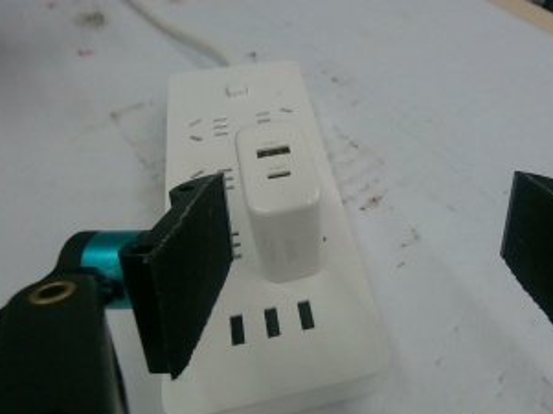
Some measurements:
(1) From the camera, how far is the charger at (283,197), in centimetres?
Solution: It's roughly 14.0 centimetres from the lens.
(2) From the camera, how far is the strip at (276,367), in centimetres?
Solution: It's roughly 15.1 centimetres from the lens.
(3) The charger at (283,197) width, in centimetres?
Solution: About 2.5 centimetres, judging by the image.
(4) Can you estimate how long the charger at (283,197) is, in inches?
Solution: I'd say 2.5 inches.
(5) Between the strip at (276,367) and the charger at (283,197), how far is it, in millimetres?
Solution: Just about 64 millimetres.
